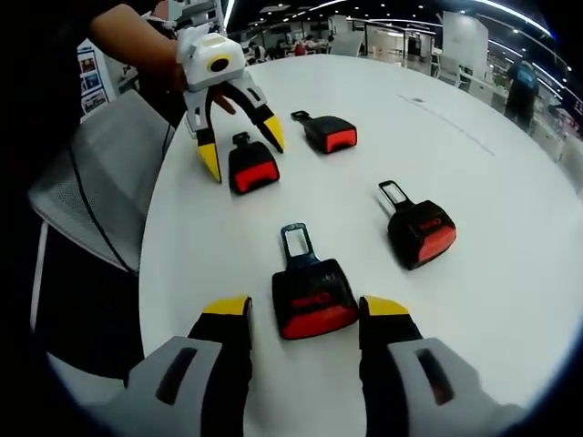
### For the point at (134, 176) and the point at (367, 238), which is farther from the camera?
point at (134, 176)

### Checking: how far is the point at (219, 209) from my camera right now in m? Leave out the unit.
0.205

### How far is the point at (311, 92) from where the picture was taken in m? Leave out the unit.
0.455

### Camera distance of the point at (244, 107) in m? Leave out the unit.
0.230

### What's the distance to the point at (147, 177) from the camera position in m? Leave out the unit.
0.349

